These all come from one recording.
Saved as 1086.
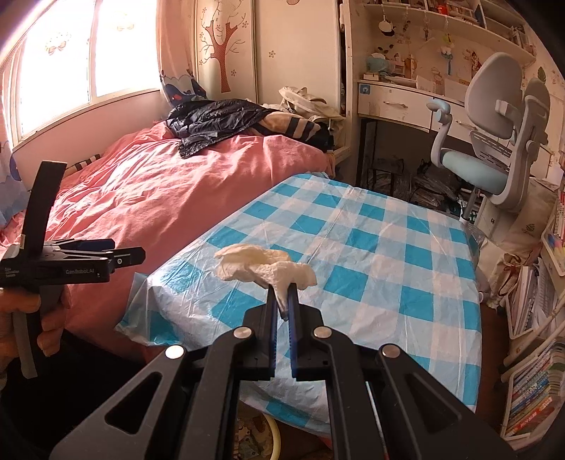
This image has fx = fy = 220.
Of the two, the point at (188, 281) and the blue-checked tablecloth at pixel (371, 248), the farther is the blue-checked tablecloth at pixel (371, 248).
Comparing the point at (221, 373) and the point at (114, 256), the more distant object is the point at (114, 256).
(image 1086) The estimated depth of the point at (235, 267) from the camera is 125mm.
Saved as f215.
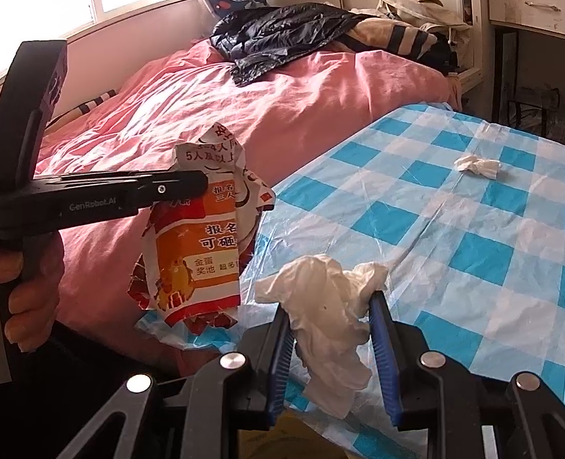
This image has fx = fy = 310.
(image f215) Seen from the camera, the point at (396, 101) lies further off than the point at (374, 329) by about 458mm.
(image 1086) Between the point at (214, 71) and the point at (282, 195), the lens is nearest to the point at (282, 195).
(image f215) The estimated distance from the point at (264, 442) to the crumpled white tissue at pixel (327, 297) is 426mm.
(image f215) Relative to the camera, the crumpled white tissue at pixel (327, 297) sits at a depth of 111mm.
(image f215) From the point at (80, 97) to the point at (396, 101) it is 1386mm.
